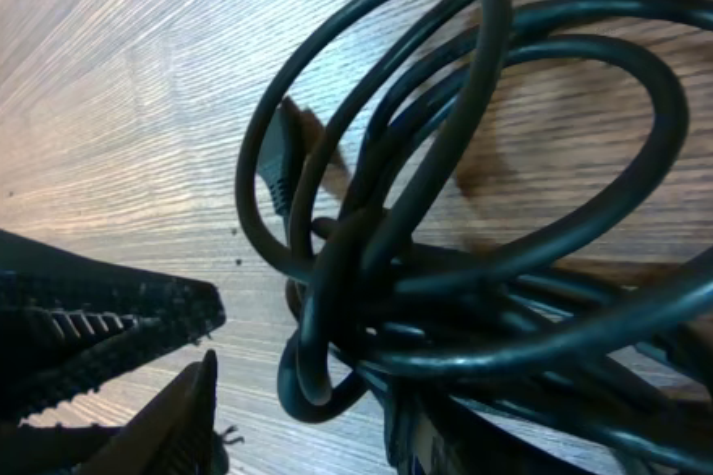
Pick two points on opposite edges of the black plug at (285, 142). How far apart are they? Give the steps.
Real span ~ 3.6 cm
Endpoints: (270, 195), (296, 106)
Span in the image = sqrt((296 - 270)**2 + (195 - 106)**2) = 93 px
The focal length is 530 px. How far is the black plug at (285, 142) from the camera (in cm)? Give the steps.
Distance from the camera = focal length * real span / span in the image = 530 * 3.6 / 93 = 20.5 cm
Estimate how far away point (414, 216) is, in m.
0.090
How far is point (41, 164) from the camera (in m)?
0.394
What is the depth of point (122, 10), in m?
0.287
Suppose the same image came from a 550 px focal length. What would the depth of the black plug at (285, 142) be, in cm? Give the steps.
Distance from the camera = focal length * real span / span in the image = 550 * 3.6 / 93 = 21.3 cm
